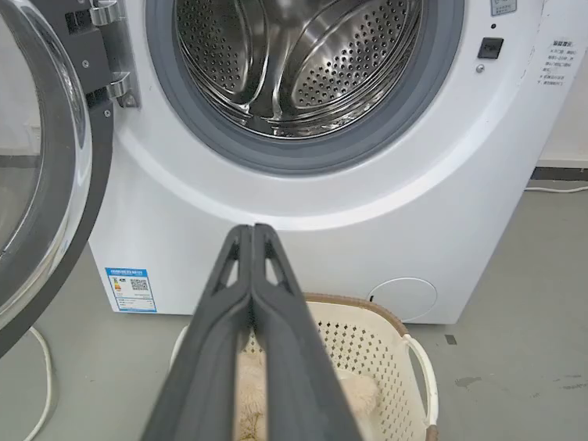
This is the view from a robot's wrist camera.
From where the camera is, is the surface at [567, 44] the more distant one compared to the surface at [565, 202]?
Answer: no
As seen in the photo, which lies farther from the camera: the surface at [489, 55] or the surface at [265, 51]? Tell me briefly.
Answer: That would be the surface at [265, 51].
Work out how far the surface at [497, 353] is from the camera's viewpoint. Measure in cm. Tell me briefly.
Answer: 68.4 centimetres, roughly.
What distance is the surface at [471, 281] from the camera at? Measure in cm. Tell me briefly.
Answer: Somewhere near 61.7 centimetres.
How distant is the surface at [285, 213] from the surface at [497, 353]? Measure in cm. Tell me briefly.
Answer: 45.5 centimetres or so.
If I'm looking through this camera, how far away is the surface at [285, 213]? Measure in cm. Tell me briefly.
Answer: Looks like 54.5 centimetres.
Compute the norm of the vector from the surface at [565, 202] to the surface at [489, 55]. Measure in cm. Tell me briefly.
Answer: The distance is about 82.0 centimetres.
